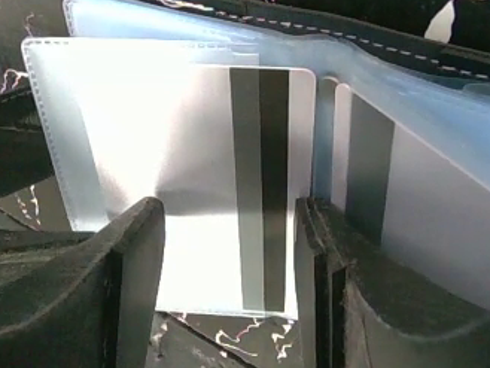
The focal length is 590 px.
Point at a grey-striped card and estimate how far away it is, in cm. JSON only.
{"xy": [210, 139], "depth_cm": 14.3}
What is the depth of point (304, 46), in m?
0.123
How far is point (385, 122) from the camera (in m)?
0.116
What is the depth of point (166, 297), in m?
0.185
